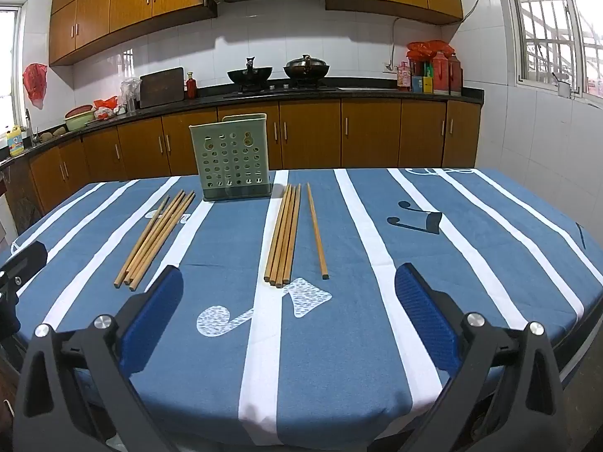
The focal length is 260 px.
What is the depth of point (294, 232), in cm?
35.3
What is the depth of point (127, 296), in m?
0.239
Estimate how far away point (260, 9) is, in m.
1.667
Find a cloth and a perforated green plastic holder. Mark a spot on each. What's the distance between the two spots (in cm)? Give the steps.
Cloth: pixel (315, 363), depth ~ 17.7 cm
Perforated green plastic holder: pixel (232, 147), depth ~ 42.7 cm
Offset across the image ~ 25.2 cm
Depth offset = 42.7 - 17.7 = 25.0 cm
Distance = sqrt(offset across the image**2 + depth offset**2) = sqrt(25.2**2 + 25.0**2) = 35.5 cm
